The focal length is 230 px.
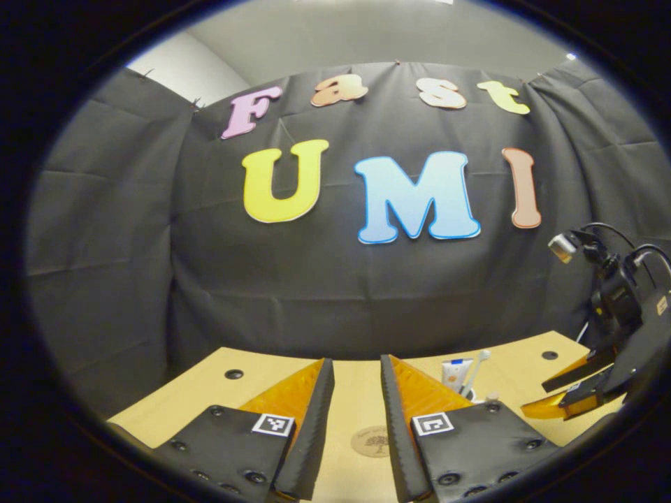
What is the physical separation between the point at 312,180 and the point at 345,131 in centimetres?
27.1

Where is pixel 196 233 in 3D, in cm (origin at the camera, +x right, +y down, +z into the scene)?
(-62.7, -9.4, 85.9)

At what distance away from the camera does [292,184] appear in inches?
31.30

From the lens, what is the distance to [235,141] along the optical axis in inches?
33.55

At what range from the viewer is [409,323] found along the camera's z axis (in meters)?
0.707

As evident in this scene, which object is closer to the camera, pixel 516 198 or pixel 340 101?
pixel 516 198

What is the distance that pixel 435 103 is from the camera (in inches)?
27.04

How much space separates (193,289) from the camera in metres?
0.859

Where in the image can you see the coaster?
(373, 441)

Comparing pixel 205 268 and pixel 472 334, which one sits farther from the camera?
pixel 205 268

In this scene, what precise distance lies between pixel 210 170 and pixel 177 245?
1.389 feet

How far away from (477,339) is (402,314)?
33.2cm

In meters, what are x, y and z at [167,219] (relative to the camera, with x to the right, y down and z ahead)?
(-0.857, -0.192, 0.885)

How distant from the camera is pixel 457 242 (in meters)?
0.675

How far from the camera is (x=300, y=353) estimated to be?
0.779m

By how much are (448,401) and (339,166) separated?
2.662ft

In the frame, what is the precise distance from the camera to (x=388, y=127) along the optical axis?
0.734 meters

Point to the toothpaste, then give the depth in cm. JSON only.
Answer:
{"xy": [455, 372], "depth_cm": 27.1}

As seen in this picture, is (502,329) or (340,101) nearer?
(502,329)
